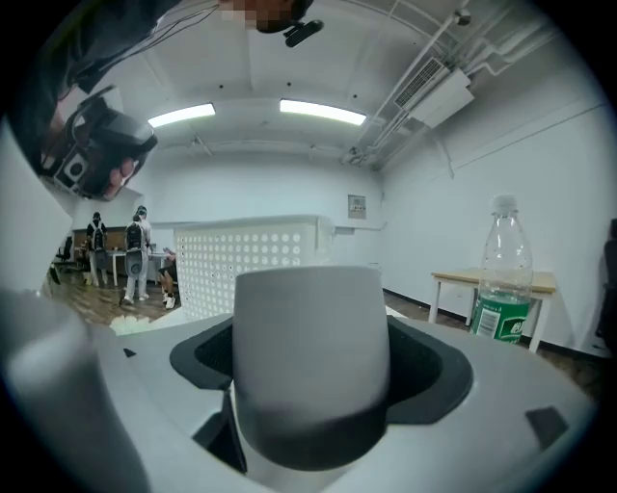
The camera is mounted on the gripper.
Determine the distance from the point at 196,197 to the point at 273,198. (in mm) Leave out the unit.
1727
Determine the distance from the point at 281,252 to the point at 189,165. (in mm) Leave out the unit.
4072
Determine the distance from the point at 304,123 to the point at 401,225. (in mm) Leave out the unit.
2731
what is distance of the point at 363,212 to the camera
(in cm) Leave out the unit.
314.7
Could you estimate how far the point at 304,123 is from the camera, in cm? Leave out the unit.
227.7
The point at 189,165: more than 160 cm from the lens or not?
Yes.
